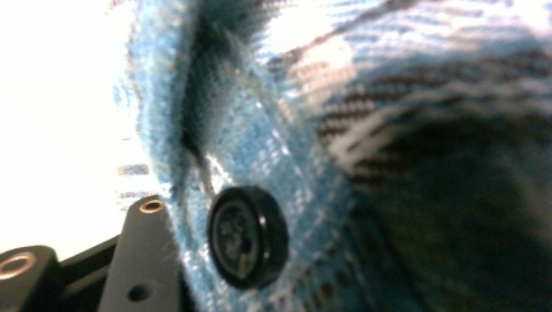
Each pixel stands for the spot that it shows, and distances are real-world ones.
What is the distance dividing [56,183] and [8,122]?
1.50 inches

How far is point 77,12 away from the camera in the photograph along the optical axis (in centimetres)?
14.5

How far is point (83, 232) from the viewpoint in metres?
0.13

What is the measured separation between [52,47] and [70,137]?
51 millimetres

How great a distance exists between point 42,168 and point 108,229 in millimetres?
50

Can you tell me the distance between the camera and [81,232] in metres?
0.13

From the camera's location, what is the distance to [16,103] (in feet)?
0.48

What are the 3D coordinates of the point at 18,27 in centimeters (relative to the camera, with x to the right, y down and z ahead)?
(-13.1, -6.5, 14.3)

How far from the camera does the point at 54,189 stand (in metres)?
0.14

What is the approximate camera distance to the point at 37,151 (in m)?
0.14

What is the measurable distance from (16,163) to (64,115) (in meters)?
0.03

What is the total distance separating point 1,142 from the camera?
0.433ft

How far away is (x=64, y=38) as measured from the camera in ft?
0.49

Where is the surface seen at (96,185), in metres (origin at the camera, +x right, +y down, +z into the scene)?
(-0.084, 0.014, 0.132)

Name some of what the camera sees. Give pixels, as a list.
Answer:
- black button (248, 237)
- cloth (391, 130)
